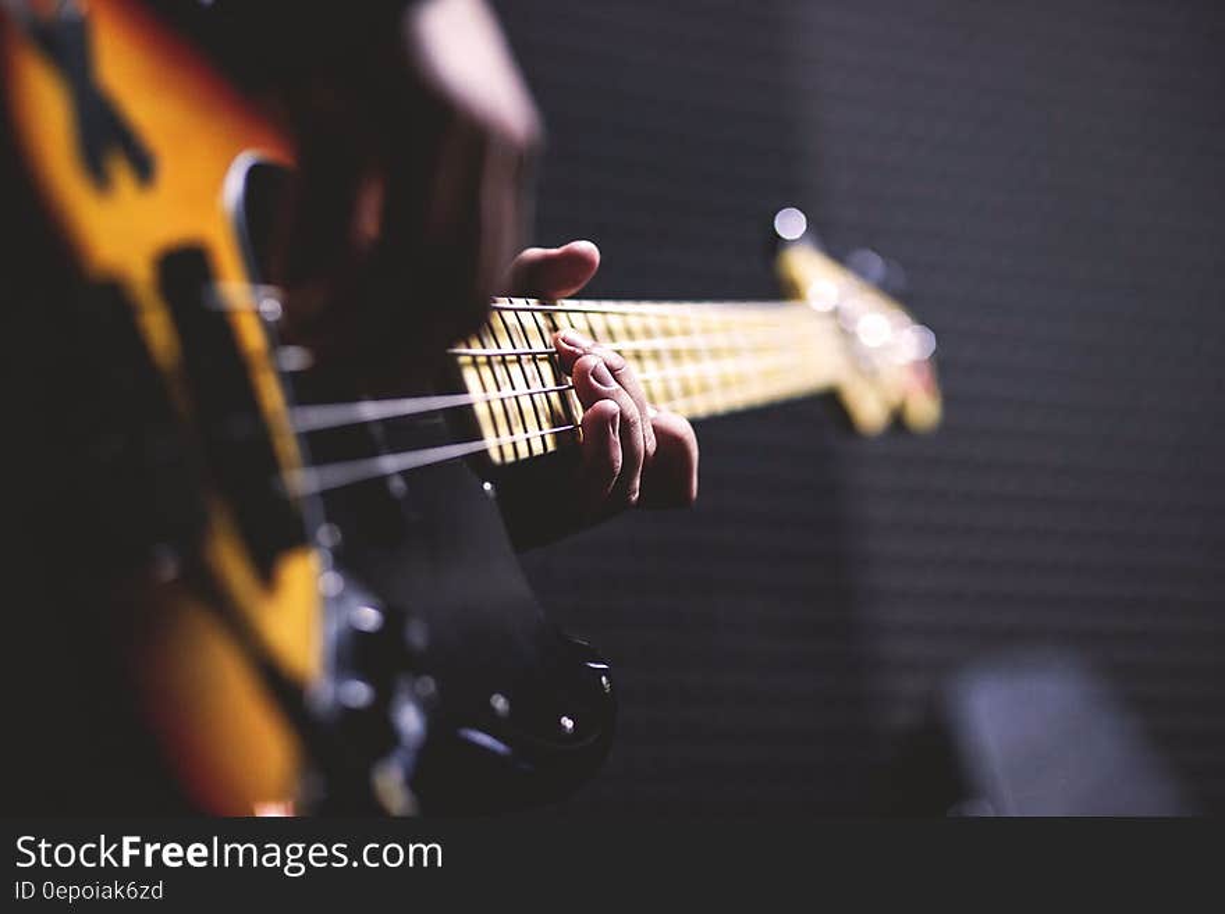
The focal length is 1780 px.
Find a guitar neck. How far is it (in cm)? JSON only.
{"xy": [654, 351], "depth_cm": 115.3}
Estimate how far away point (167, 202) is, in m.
0.832
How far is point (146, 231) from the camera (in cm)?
82.0
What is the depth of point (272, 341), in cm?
84.3
